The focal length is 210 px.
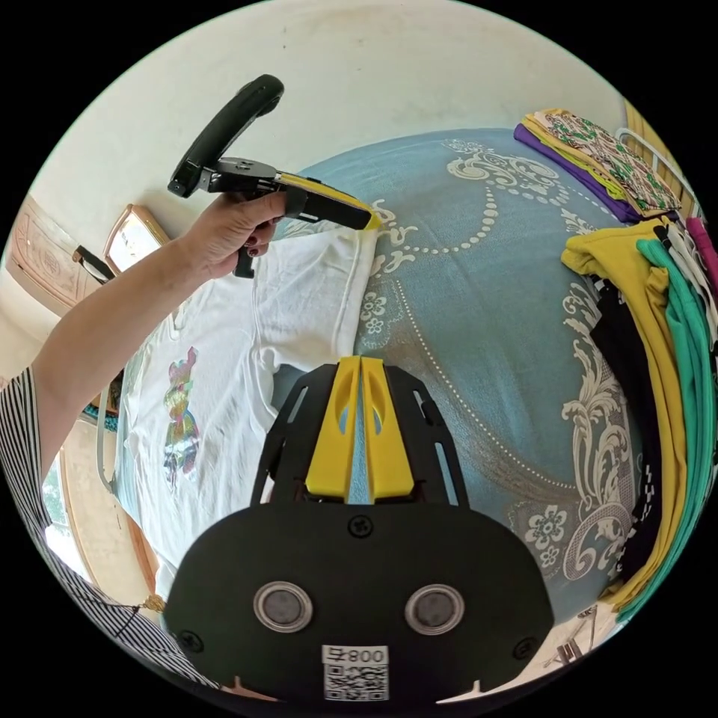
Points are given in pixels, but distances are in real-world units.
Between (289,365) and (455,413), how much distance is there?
172 millimetres

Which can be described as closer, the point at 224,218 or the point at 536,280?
the point at 224,218

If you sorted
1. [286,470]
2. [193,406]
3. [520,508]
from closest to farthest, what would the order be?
[286,470] < [520,508] < [193,406]

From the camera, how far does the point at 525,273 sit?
162mm

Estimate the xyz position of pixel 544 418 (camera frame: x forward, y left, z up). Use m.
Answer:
(0.123, -0.142, -0.040)

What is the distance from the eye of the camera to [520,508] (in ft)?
0.350

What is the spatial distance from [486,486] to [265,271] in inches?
15.08

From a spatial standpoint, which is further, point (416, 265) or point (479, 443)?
point (416, 265)

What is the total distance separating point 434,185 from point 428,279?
20.6cm

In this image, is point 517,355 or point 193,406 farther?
point 193,406

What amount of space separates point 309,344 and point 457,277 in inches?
6.63

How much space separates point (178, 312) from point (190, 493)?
428 mm

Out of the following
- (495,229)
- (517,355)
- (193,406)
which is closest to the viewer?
(517,355)

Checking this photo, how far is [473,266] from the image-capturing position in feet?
0.605

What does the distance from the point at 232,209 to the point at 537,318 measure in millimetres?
271

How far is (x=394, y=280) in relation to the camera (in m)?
0.212

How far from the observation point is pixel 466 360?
16.1cm

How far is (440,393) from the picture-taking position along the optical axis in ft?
0.524

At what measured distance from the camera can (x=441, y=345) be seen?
0.172 meters

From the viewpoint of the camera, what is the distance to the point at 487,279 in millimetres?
175

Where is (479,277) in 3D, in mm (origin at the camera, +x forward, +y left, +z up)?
(179, -117, 89)

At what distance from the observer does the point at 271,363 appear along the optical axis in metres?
0.217

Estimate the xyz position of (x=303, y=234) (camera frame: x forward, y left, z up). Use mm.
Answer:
(301, 96, 217)
